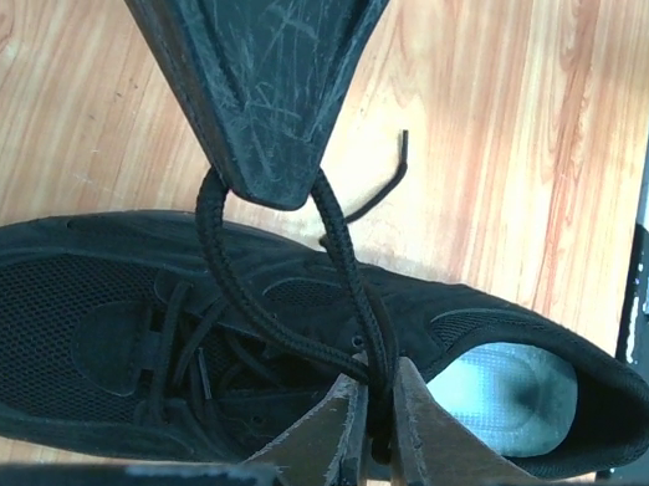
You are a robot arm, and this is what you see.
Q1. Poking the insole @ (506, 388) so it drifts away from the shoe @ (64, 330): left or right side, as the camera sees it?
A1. left

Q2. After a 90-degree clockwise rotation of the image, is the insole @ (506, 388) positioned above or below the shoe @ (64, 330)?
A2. below

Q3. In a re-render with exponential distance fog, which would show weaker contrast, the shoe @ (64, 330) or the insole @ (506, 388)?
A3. the insole

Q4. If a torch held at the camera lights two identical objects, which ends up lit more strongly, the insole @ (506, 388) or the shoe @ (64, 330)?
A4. the shoe

